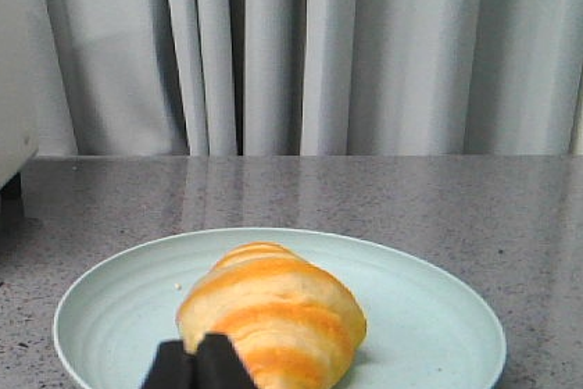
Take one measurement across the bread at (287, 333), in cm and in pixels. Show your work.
Actual size ~ 7.3 cm
Opposite edges: (209, 273), (343, 376)
Size in the image = sqrt((343 - 209)**2 + (376 - 273)**2) = 169 px
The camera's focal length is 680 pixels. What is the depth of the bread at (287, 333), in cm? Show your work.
Depth = focal length * actual size / size in the image = 680 * 7.3 / 169 = 29.4 cm
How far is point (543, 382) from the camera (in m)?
0.303
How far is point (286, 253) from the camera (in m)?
0.320
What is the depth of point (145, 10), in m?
0.662
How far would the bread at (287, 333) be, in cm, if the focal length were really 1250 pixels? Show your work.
Depth = focal length * actual size / size in the image = 1250 * 7.3 / 169 = 54.0 cm
